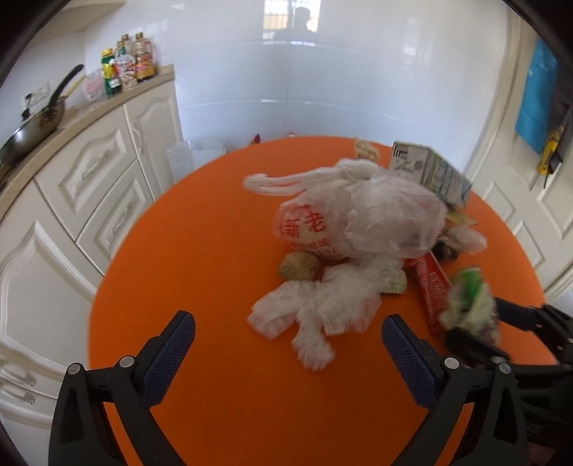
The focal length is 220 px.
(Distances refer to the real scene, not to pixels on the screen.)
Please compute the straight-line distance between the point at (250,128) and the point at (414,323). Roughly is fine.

111 cm

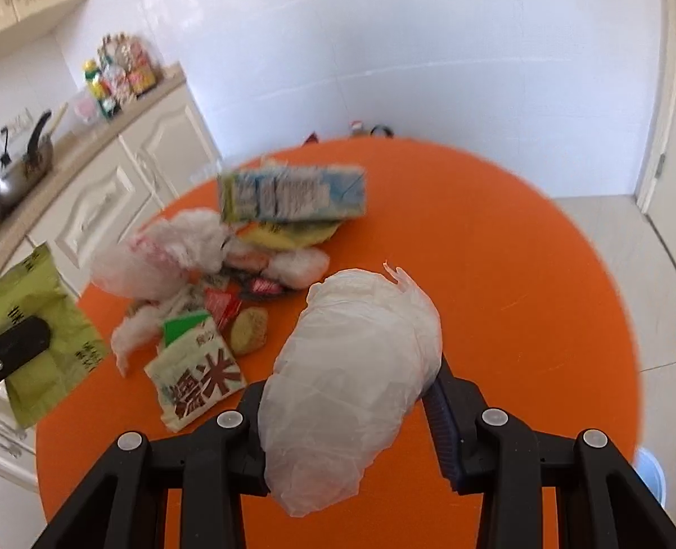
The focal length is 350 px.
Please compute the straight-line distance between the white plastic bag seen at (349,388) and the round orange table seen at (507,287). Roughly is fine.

18 cm

